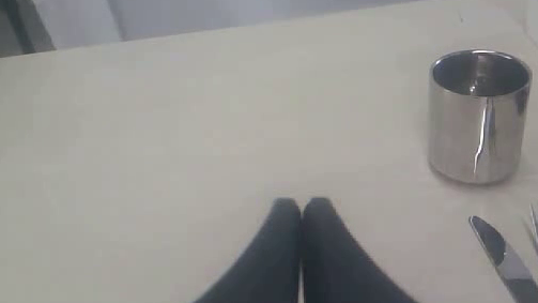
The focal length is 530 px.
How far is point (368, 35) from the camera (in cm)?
60.4
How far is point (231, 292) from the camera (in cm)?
7.5
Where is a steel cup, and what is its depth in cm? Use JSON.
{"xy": [479, 117], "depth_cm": 33.7}
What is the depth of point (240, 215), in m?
0.373
